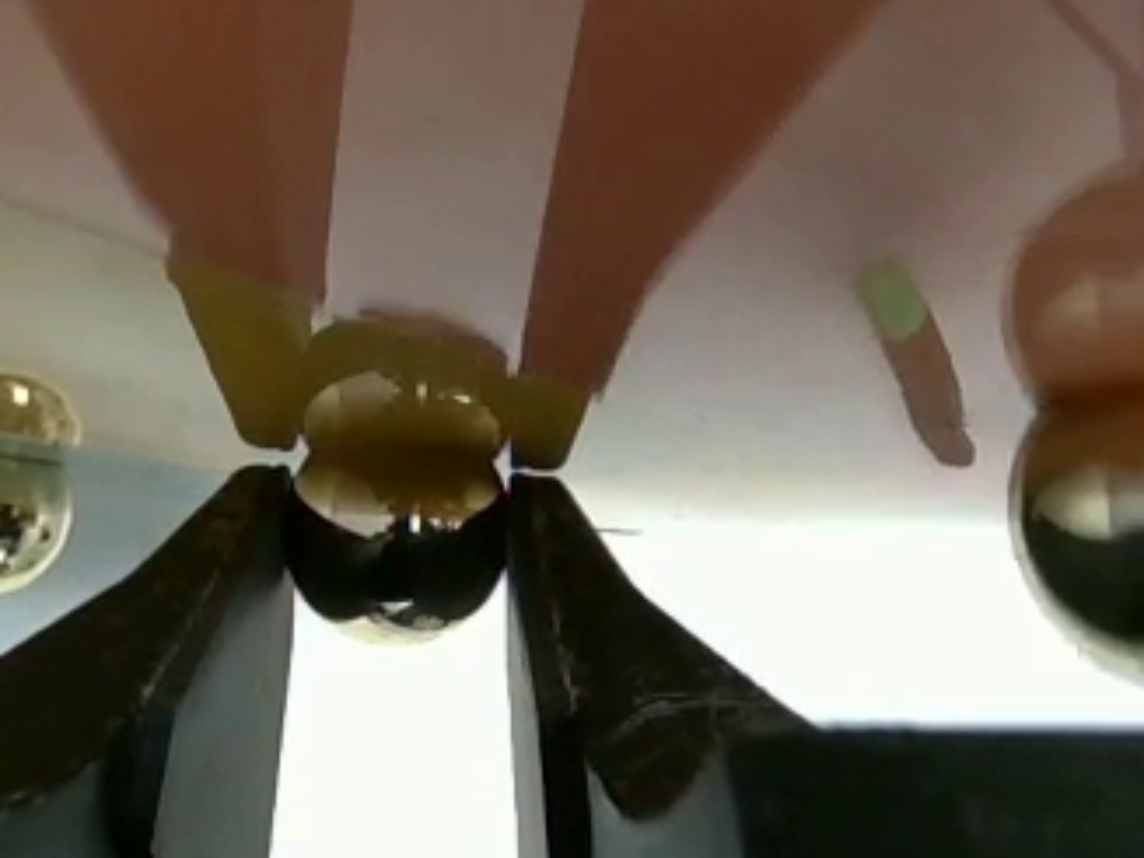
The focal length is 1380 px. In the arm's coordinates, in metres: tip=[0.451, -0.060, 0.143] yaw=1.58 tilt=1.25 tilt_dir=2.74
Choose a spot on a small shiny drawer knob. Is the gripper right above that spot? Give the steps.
Small shiny drawer knob: pixel (397, 513)
Spot straight below the gripper: (400, 504)
Gap right in the picture ≈ -0.016 m
Gap up in the picture ≈ -0.002 m
Picture right, in the arm's axes = (cos(yaw), sin(yaw)) = (cos(1.58), sin(1.58)) = (-0.009, 1.000)
Picture up, in the arm's axes = (-sin(yaw), cos(yaw)) = (-1.000, -0.009)
Move = gap right × picture right + gap up × picture up = -0.016 × (-0.009, 1.000) + (-0.002) × (-1.000, -0.009) = (0.002, -0.016) m
Target = tip + move = (0.451, -0.060) + (0.002, -0.016) = (0.453, -0.076) m
Distance to move = √(0.002² + (-0.016)²) = 0.016 m
Lined up (within 0.02 m)? 0.016 < 0.02, so yes
